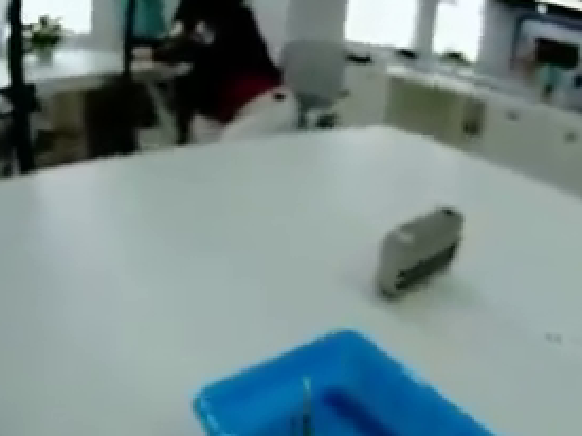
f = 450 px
Distance from camera: which is greater, the surface at 39,394 or the surface at 498,271?
Answer: The surface at 498,271
farther from camera: the surface at 356,418 or the surface at 373,185?
Answer: The surface at 373,185
what depth is the surface at 121,331 at
In inches, please.
Answer: Roughly 13.3 in
The surface at 322,24: how much farther than the surface at 197,318, in inches?
Answer: Roughly 131.0 in
Between the surface at 322,24 and the surface at 356,418, what's the distance, in inches?
Answer: Roughly 153.1 in
